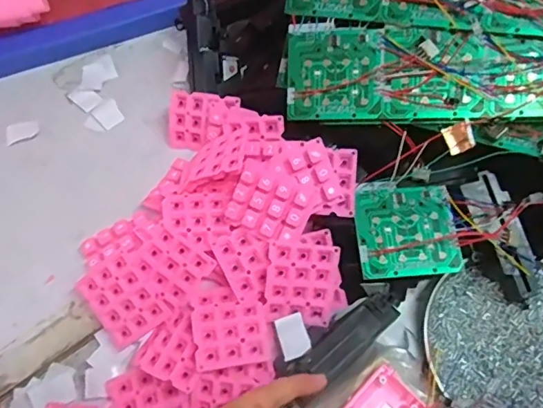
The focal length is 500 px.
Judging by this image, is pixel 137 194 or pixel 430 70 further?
pixel 137 194

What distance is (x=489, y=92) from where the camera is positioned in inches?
14.11

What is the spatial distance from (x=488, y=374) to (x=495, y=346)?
0.02 m

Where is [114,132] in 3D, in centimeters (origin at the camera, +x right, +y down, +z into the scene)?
(-14.2, -6.5, 45.0)

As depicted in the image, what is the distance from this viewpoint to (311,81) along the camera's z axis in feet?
1.26

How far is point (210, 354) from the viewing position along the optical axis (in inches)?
13.36

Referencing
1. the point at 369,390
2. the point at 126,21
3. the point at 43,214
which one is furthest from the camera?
the point at 126,21

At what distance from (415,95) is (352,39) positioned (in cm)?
6.4

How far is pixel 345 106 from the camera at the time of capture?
38.0cm

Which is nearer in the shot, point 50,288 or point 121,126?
point 50,288

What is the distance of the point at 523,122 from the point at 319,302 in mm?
199

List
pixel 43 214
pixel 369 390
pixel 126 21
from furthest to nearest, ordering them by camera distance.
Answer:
pixel 126 21
pixel 43 214
pixel 369 390

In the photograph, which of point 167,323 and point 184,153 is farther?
point 184,153

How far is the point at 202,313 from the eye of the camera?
0.35 meters

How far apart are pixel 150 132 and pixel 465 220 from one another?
274 mm

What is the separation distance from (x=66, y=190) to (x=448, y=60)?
32.8cm

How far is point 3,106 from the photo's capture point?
1.496 ft

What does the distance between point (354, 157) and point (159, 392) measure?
22.1 cm

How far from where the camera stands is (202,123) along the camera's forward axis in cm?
42.5

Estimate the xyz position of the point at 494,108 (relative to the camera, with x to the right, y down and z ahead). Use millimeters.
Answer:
(161, -69, 358)

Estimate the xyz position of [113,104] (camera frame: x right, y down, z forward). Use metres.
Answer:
(-0.145, -0.091, 0.456)

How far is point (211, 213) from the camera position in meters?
0.38

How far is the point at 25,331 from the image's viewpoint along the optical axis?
0.37 meters
